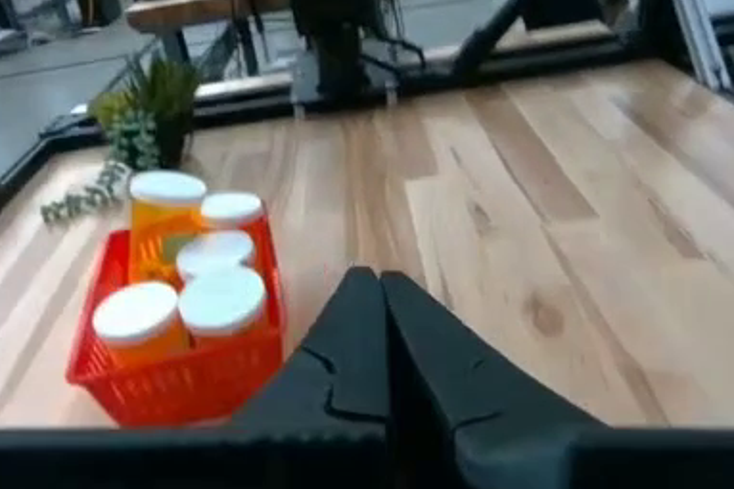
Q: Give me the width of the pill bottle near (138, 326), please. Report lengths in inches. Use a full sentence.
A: The real width of the pill bottle near (138, 326) is roughly 1.6 in.
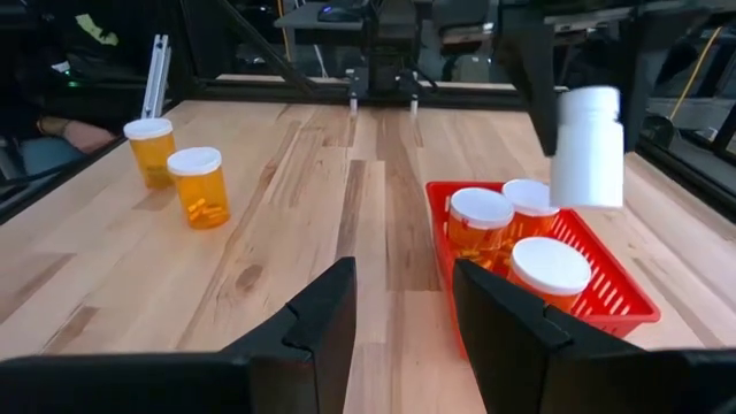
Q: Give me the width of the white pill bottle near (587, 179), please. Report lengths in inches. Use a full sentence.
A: The real width of the white pill bottle near (587, 179) is roughly 1.5 in.
